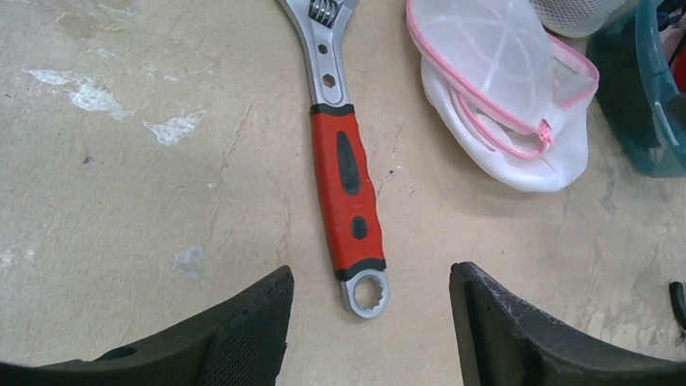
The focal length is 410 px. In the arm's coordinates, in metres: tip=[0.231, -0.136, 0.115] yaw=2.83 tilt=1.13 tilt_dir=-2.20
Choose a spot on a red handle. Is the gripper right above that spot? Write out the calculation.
Red handle: at (347, 197)
Going straight down, the gripper lands at: (280, 276)
Error right in the image: about 0.032 m
Error up in the image: about 0.047 m
Image right, in the arm's axes = (cos(yaw), sin(yaw)) = (cos(2.83), sin(2.83)) = (-0.952, 0.307)
Image up, in the arm's axes = (-sin(yaw), cos(yaw)) = (-0.307, -0.952)
Move = error right * image right + error up * image up = 0.032 * (-0.952, 0.307) + 0.047 * (-0.307, -0.952) = (-0.045, -0.035) m
Goal = tip + move = (0.231, -0.136) + (-0.045, -0.035) = (0.186, -0.171) m
Length of the move = sqrt((-0.045)^2 + (-0.035)^2) = 0.057 m
Lined up (within 0.02 m)? 0.057 >= 0.02, so no
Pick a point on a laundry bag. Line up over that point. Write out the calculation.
Laundry bag: at (510, 83)
Going straight down, the gripper lands at: (280, 276)
Error right in the image: about 0.148 m
Error up in the image: about 0.144 m
Image right, in the arm's axes = (cos(yaw), sin(yaw)) = (cos(2.83), sin(2.83)) = (-0.952, 0.307)
Image up, in the arm's axes = (-sin(yaw), cos(yaw)) = (-0.307, -0.952)
Move = error right * image right + error up * image up = 0.148 * (-0.952, 0.307) + 0.144 * (-0.307, -0.952) = (-0.185, -0.092) m
Goal = tip + move = (0.231, -0.136) + (-0.185, -0.092) = (0.046, -0.228) m
Length of the move = sqrt((-0.185)^2 + (-0.092)^2) = 0.207 m
Lined up to begin with (within 0.02 m)? 0.207 >= 0.02, so no
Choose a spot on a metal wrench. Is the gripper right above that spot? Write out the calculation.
Metal wrench: at (319, 5)
Going straight down, the gripper lands at: (280, 276)
Error right in the image: about 0.007 m
Error up in the image: about 0.169 m
Image right, in the arm's axes = (cos(yaw), sin(yaw)) = (cos(2.83), sin(2.83)) = (-0.952, 0.307)
Image up, in the arm's axes = (-sin(yaw), cos(yaw)) = (-0.307, -0.952)
Move = error right * image right + error up * image up = 0.007 * (-0.952, 0.307) + 0.169 * (-0.307, -0.952) = (-0.059, -0.159) m
Goal = tip + move = (0.231, -0.136) + (-0.059, -0.159) = (0.172, -0.295) m
Length of the move = sqrt((-0.059)^2 + (-0.159)^2) = 0.170 m
Lined up (within 0.02 m)? 0.170 >= 0.02, so no
